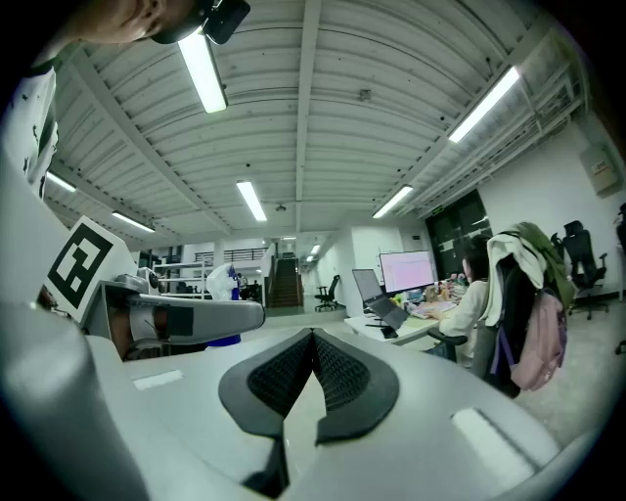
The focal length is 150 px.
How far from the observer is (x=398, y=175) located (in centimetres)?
201.8

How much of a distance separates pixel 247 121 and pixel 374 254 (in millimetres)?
2864

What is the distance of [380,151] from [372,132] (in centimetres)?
32.1

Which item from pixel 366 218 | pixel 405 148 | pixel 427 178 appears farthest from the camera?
pixel 366 218

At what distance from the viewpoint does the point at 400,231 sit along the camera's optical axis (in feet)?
9.868

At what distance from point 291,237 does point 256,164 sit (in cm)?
180.7

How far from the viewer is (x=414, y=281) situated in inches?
47.37

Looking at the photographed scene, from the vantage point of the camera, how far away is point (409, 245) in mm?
2966

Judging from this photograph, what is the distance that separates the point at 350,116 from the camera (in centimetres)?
120.6

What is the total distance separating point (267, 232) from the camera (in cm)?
325.5

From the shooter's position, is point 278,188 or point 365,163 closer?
point 365,163

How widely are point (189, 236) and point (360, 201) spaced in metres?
4.037

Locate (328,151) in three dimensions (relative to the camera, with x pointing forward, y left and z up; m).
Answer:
(1.625, -0.184, 1.238)

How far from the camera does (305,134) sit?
4.217 ft

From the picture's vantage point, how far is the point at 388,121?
1217 mm

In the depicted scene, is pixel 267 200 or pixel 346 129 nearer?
pixel 346 129

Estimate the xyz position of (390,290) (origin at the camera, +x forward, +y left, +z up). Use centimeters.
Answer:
(117.1, -66.7, -33.6)

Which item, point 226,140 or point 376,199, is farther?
point 376,199

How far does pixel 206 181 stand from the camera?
1.797m

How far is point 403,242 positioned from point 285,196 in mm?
2624

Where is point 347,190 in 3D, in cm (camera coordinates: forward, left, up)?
(235.1, -57.9, 102.3)

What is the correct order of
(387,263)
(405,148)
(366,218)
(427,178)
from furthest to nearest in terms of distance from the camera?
1. (366,218)
2. (427,178)
3. (405,148)
4. (387,263)

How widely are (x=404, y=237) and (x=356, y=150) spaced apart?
2241mm
